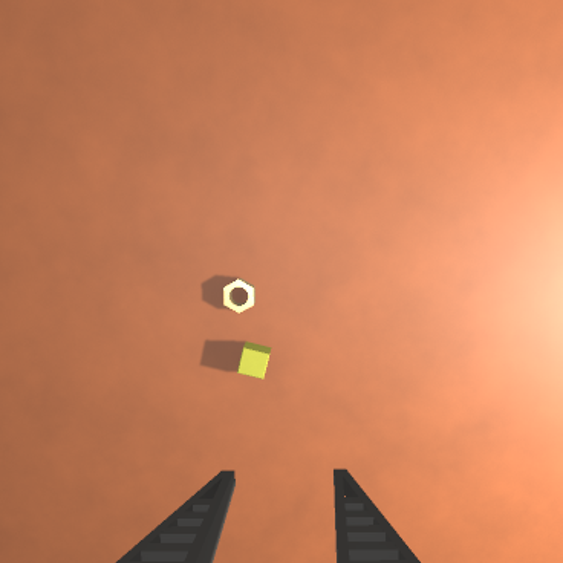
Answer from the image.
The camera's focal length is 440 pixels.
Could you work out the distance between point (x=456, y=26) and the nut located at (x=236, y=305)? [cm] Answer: Close to 28.8 cm.
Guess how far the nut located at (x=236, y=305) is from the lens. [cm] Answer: 38.7 cm.
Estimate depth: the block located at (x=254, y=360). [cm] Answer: 38.0 cm from the camera.
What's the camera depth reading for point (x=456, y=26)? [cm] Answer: Roughly 36.5 cm from the viewpoint.
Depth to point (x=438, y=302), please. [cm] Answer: Somewhere near 39.0 cm.
